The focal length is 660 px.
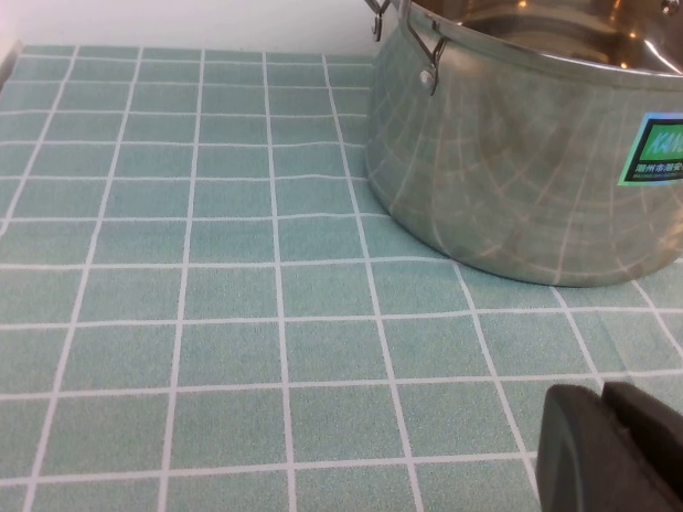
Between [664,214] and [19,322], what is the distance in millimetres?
322

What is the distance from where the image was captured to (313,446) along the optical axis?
281 mm

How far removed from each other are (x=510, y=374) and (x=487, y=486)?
6.3 centimetres

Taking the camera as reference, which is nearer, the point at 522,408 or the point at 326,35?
the point at 522,408

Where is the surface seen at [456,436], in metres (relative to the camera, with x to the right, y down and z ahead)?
(0.050, 0.079, 0.291)

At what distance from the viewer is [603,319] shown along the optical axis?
1.164 feet

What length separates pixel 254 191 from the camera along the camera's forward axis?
41.8 cm

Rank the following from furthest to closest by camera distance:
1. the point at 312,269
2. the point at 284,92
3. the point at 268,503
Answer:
the point at 284,92 > the point at 312,269 > the point at 268,503

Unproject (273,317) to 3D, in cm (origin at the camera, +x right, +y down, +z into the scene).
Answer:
(-3.5, 3.1, 33.7)

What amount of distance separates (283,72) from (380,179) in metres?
0.195

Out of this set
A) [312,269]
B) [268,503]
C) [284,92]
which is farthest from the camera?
[284,92]

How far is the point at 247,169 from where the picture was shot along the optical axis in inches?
17.21

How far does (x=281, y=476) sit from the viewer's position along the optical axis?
26.9 centimetres

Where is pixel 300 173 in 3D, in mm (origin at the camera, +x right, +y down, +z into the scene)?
(-27, -54, 438)

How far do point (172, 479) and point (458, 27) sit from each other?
22.4 centimetres

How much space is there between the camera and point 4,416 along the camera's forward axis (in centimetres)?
28.1

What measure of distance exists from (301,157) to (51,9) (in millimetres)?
253

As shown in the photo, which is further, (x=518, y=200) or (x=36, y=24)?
(x=36, y=24)

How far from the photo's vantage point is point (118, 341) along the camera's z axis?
317 millimetres

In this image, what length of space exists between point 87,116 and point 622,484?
1.520ft

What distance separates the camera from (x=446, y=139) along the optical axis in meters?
0.336

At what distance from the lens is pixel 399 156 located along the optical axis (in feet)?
1.216
